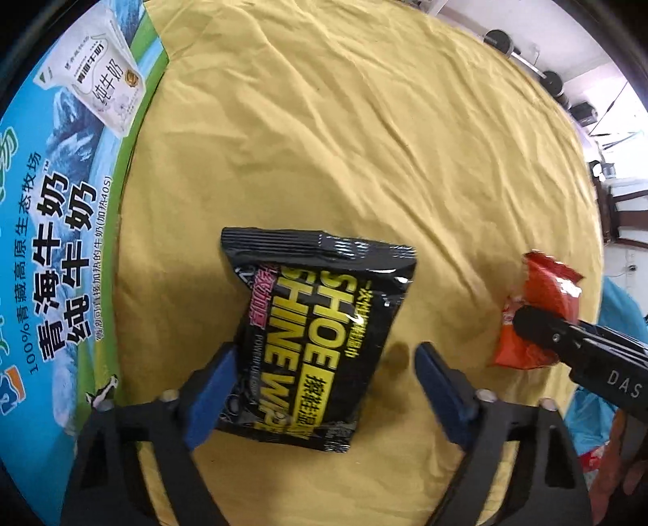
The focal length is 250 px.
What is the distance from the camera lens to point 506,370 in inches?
4.70

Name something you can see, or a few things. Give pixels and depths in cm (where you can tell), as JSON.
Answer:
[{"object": "black shoe-wipe packet", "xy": [316, 348], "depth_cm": 9.0}, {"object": "yellow cloth", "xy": [365, 142], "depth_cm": 10.0}, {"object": "blue milk carton box", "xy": [61, 227]}, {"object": "orange snack bag", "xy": [548, 286]}]

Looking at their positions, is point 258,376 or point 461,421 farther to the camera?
point 258,376

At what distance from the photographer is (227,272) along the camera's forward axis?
0.307ft

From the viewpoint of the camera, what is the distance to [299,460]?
10.0 centimetres

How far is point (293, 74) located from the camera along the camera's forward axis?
0.303ft

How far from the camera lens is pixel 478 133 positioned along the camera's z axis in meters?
0.111

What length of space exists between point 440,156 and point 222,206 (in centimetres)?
10.6

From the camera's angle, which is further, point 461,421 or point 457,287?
point 457,287

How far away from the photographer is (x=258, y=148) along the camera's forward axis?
92 millimetres

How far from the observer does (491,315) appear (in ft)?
0.374

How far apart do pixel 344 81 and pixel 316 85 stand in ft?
0.049

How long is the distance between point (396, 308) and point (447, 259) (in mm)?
39

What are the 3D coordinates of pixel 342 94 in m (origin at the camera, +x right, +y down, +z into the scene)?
(0.008, -0.087, 0.097)

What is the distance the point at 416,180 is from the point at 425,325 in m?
0.068

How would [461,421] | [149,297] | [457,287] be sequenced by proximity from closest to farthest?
[461,421] → [149,297] → [457,287]

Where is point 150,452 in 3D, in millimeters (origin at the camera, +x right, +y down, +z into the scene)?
(-98, 99, 84)

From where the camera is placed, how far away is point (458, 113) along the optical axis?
0.353ft
